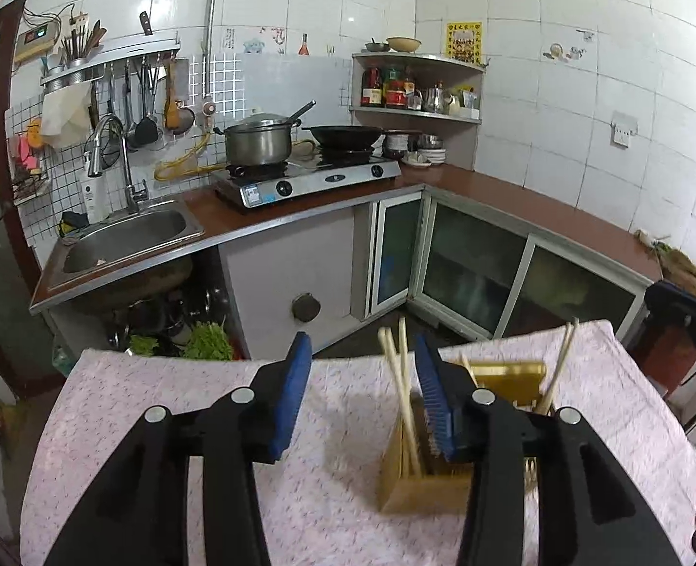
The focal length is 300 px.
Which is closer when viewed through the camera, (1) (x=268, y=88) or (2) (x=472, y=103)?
(1) (x=268, y=88)

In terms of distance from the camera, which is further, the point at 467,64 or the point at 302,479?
the point at 467,64

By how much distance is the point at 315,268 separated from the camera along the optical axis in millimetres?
1171

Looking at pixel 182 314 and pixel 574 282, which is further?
pixel 182 314

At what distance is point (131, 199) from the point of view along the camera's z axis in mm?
878

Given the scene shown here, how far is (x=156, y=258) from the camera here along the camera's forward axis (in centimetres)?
66.2

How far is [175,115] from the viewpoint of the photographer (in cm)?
88.9

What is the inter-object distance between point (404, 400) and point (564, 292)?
107.1 cm

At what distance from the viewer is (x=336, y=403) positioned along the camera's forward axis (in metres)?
0.368

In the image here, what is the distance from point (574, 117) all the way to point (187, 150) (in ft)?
6.007

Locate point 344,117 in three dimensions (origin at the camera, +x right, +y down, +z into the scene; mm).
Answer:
(-30, -925, 1510)

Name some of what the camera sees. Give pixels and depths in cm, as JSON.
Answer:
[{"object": "pink flowered tablecloth", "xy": [177, 394], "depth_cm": 35.3}, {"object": "wooden utensil holder", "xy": [411, 492], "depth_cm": 19.2}]

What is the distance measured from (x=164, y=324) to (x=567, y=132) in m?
2.045

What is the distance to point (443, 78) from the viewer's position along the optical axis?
4.631 feet

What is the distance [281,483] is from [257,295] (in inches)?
31.54

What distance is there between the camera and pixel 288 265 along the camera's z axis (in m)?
1.063

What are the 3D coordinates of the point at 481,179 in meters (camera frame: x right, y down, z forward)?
(0.724, -0.560, 1.451)

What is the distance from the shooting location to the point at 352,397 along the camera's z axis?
14.90 inches
